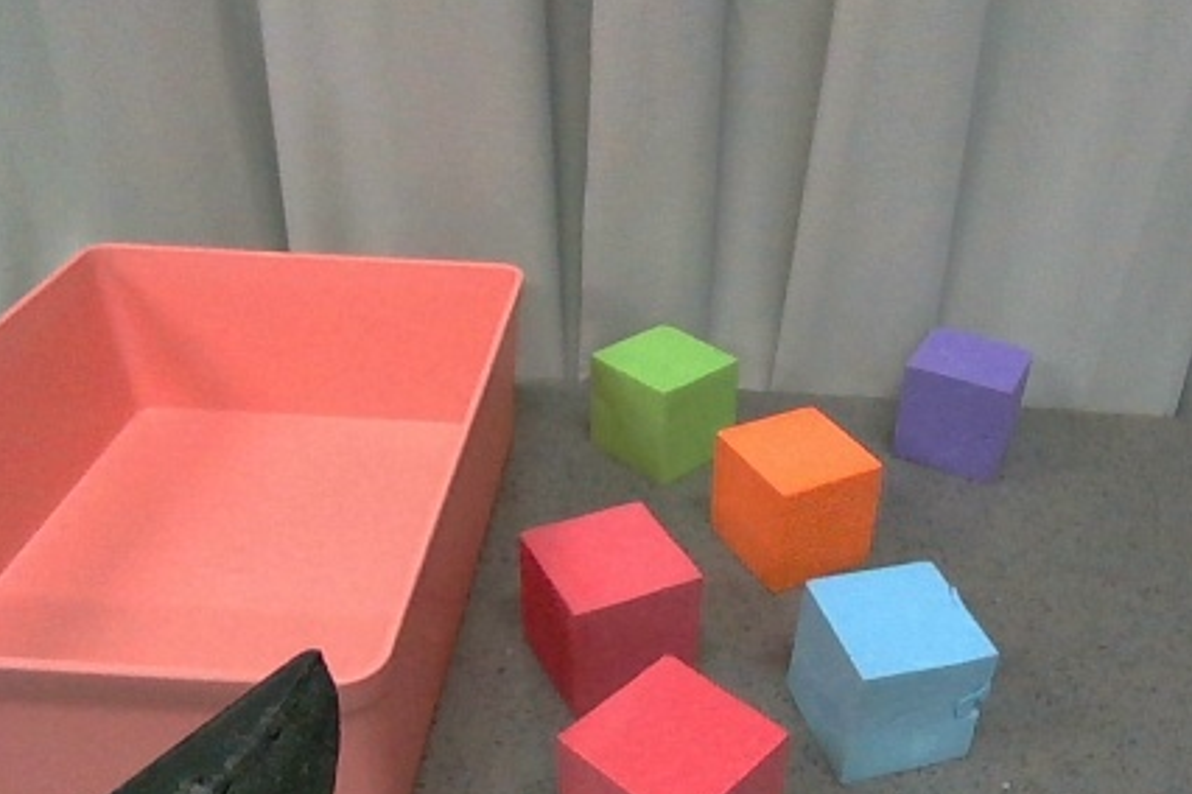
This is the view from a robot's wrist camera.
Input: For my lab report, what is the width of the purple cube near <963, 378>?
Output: 6.6 centimetres
